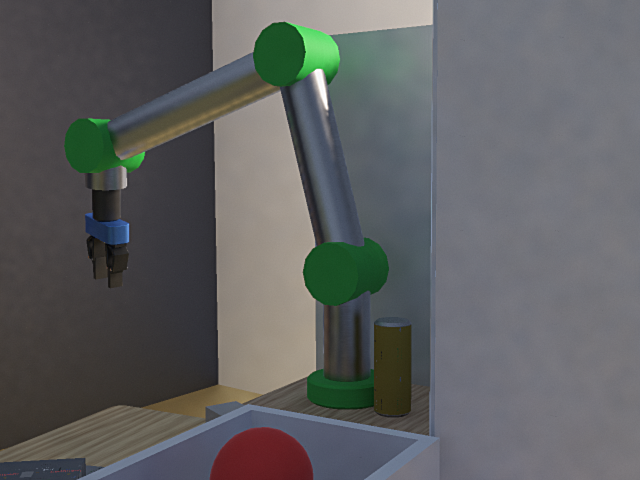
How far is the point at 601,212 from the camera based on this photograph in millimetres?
671

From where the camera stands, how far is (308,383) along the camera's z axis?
1.21 metres

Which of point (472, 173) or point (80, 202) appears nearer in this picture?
point (472, 173)

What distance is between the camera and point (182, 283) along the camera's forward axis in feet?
14.40

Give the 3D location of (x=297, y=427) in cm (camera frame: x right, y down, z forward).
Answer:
(-2.1, 17.3, 75.3)

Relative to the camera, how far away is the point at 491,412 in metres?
0.70

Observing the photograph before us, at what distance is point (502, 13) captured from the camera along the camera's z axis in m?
0.67

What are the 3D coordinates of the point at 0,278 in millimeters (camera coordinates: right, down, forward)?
(-1393, 168, 3554)

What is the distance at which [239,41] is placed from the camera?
4.35m

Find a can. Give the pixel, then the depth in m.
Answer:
(392,366), 1.128 m

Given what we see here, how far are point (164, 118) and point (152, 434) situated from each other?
0.51 meters

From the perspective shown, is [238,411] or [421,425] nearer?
[238,411]

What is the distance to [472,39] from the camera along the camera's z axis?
26.43 inches

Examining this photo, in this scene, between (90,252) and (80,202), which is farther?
(80,202)

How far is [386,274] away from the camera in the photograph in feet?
4.04

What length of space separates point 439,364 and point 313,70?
62.0 centimetres

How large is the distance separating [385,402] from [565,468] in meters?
0.46

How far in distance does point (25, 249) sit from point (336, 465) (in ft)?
10.50
